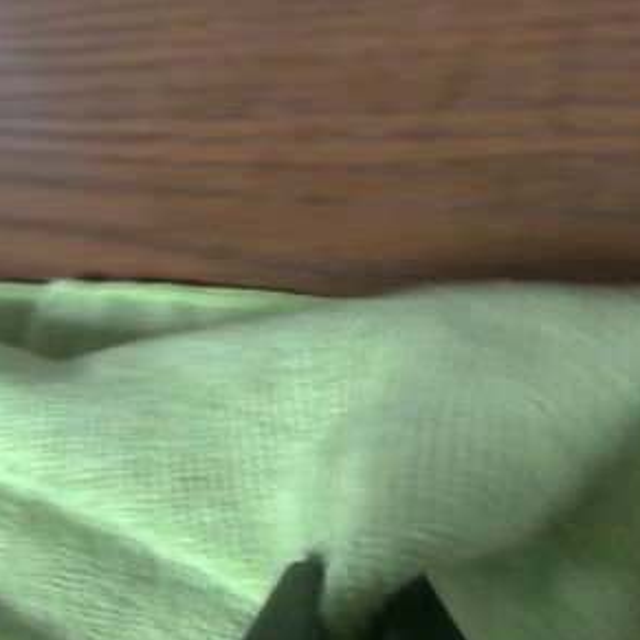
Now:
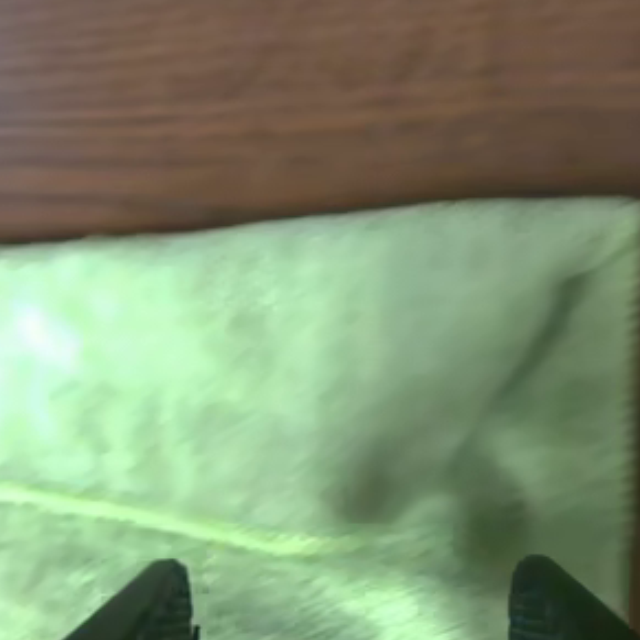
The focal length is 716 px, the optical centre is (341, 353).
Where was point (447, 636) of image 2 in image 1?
out of view
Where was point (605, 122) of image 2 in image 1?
out of view
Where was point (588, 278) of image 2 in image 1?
out of view
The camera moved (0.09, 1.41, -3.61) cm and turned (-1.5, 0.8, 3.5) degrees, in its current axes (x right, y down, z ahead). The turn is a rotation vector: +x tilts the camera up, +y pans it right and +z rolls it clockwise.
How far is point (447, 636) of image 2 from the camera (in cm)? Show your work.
Match in image 1: out of view, so can't triangulate
Depth: about 13.8 cm
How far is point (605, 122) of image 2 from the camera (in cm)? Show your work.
Match in image 1: out of view, so can't triangulate
Depth: about 16.5 cm
